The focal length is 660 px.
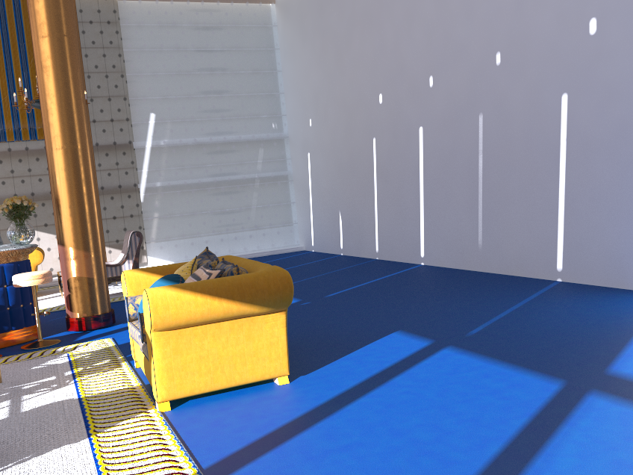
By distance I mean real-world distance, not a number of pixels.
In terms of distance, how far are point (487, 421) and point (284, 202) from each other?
11.8 metres

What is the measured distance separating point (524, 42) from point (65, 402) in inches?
246

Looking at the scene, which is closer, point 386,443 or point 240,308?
point 386,443

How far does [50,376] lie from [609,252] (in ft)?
18.5

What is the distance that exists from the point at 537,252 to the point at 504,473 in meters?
5.43

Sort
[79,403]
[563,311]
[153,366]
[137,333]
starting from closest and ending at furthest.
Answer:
[153,366], [79,403], [137,333], [563,311]

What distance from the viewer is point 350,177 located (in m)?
12.5

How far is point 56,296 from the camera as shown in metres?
11.2

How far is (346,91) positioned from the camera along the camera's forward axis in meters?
12.2

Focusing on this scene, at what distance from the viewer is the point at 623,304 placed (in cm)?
616

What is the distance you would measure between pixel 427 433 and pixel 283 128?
39.9ft

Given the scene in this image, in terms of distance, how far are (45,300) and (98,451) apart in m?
7.71

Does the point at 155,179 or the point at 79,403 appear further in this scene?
the point at 155,179

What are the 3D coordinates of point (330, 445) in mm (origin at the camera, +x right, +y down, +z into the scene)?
(75, 1111, 3557)

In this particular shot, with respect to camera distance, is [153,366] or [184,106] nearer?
[153,366]

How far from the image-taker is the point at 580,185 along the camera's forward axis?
726 centimetres

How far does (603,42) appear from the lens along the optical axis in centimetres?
672

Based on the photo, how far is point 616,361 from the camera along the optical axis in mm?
4453

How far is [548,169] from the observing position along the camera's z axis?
7.68 m

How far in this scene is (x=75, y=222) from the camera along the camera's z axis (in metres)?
7.64

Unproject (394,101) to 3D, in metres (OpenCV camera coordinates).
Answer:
(1.27, -2.21, 10.68)

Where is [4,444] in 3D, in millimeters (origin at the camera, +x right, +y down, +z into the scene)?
(-1912, 1264, 4130)

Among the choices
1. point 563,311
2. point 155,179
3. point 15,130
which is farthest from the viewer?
point 155,179
